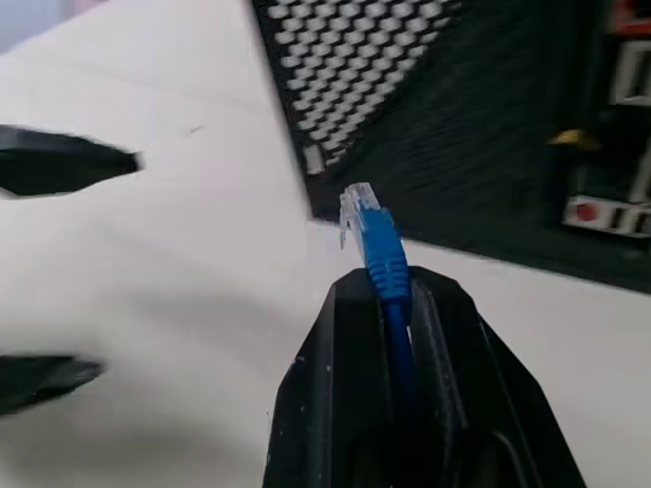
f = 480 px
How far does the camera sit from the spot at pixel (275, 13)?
8.0 inches.
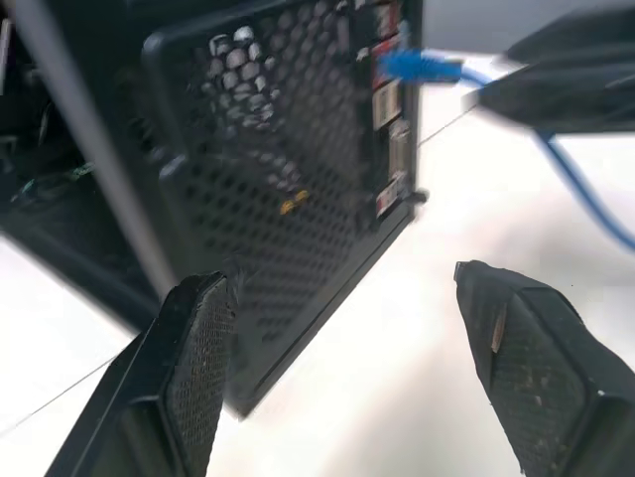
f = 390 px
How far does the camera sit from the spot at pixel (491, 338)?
3.2 inches.
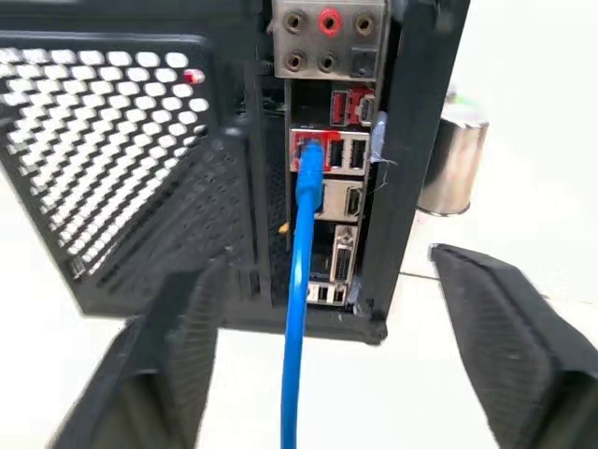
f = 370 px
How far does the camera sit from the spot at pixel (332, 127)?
5.9 inches.
